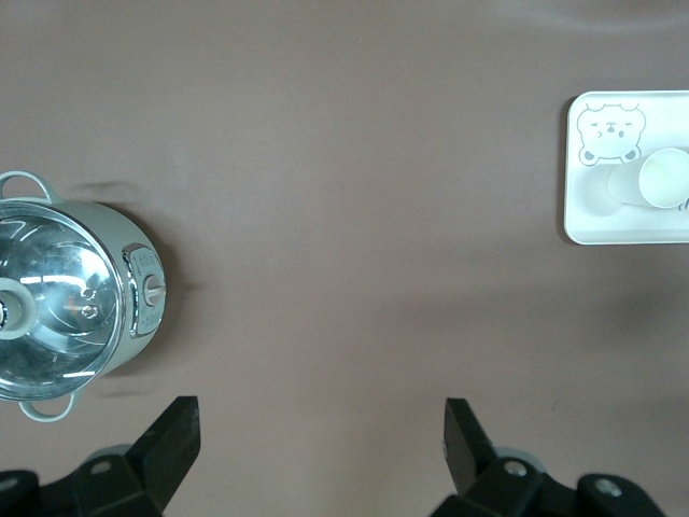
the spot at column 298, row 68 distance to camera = 0.597 meters.
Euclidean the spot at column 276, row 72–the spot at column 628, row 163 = 0.533 meters.
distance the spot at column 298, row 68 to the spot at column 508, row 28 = 0.308 meters.
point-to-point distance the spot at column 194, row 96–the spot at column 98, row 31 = 0.159 meters.
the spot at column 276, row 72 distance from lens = 0.597 meters.
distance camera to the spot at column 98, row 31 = 0.587 meters.
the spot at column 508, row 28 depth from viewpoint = 0.596 meters.
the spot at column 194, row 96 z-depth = 0.598 meters.
